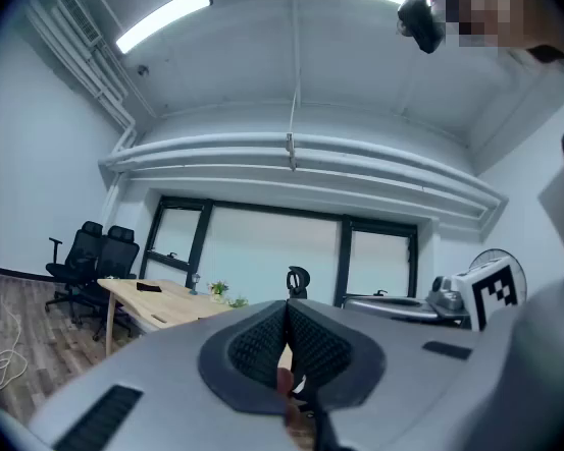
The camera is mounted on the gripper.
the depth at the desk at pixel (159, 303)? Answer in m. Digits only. 0.77
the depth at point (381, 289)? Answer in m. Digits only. 1.41
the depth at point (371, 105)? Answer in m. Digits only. 1.54
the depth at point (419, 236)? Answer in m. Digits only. 1.42
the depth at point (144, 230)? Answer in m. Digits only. 1.78
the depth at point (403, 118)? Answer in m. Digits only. 1.53
